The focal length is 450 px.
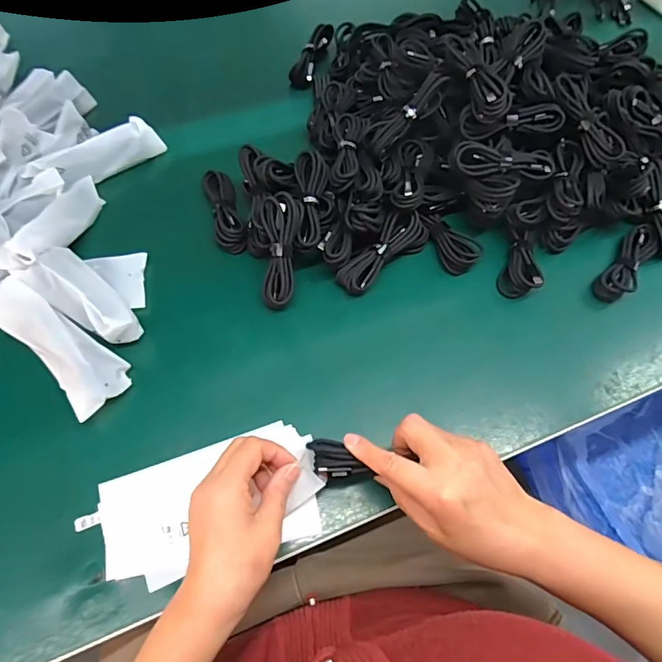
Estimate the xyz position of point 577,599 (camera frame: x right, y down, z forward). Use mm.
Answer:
(165, 181, 301)

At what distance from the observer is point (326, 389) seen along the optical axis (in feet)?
1.387

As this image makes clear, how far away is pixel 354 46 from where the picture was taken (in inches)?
24.84

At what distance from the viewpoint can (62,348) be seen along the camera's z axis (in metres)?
0.400

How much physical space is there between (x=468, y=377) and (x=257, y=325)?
0.711 ft

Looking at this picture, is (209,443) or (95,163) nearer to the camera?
(209,443)

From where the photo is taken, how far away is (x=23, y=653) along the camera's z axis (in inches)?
12.90

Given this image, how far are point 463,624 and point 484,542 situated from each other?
89 millimetres

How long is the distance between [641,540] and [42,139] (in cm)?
139.4

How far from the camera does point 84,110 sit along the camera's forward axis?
581 mm

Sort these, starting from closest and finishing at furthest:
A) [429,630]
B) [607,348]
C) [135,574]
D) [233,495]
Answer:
1. [429,630]
2. [233,495]
3. [135,574]
4. [607,348]

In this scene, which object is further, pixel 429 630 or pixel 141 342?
pixel 141 342

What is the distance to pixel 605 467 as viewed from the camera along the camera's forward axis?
116.3cm

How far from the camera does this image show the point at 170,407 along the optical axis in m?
0.426

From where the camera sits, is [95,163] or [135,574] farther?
[95,163]

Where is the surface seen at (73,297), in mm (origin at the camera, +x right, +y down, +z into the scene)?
(-239, -31, 416)

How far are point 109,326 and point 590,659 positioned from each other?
406 millimetres

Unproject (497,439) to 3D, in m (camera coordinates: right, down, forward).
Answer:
(0.152, 0.099, 0.409)

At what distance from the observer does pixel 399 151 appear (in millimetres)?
515

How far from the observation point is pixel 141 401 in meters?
0.423

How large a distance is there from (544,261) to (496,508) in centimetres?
31.5

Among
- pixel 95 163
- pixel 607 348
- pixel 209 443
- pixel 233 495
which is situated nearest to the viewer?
pixel 233 495

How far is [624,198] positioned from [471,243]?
182mm
